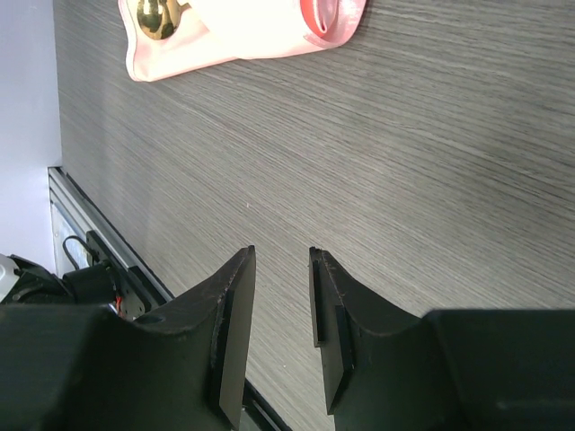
**Question:** Please report the left/right offset of the gold spoon from the gripper.
**Answer:** 107 mm left

**Question:** How deep is the gold spoon relative to the fingertips, in the gripper's pointing direction?
**Answer:** about 233 mm

